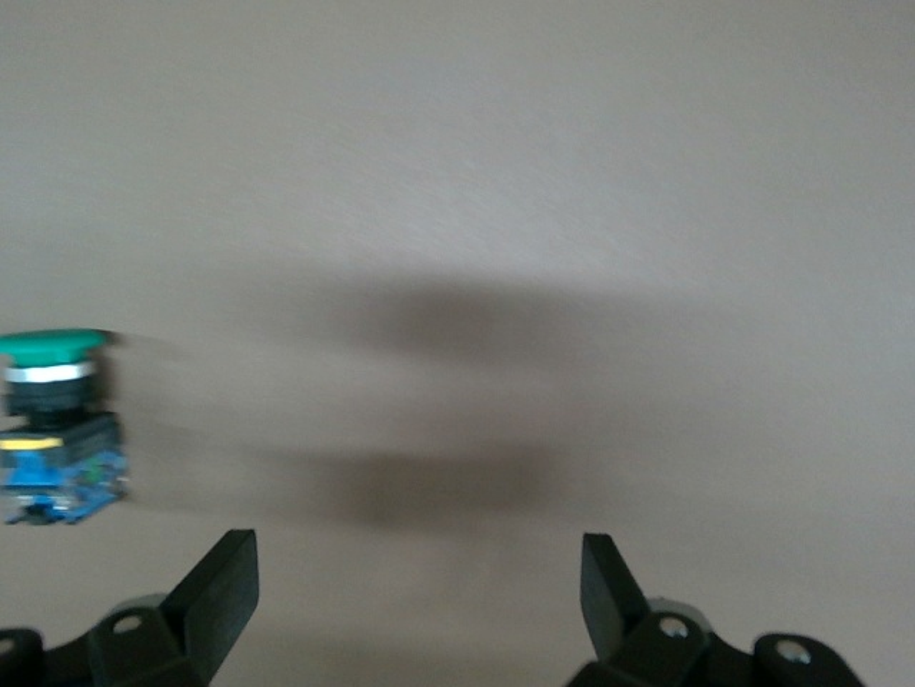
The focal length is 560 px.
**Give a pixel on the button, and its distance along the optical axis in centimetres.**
(x=57, y=421), 22 centimetres

